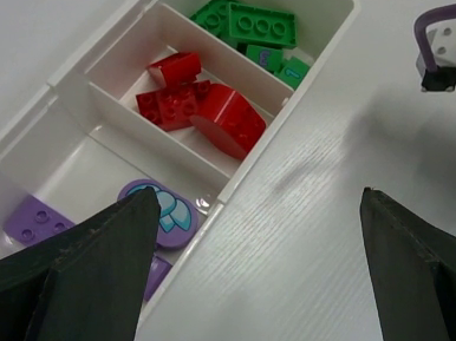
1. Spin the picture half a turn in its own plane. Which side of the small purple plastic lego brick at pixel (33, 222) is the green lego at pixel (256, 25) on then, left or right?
left
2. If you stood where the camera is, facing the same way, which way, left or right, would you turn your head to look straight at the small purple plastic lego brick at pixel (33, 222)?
left
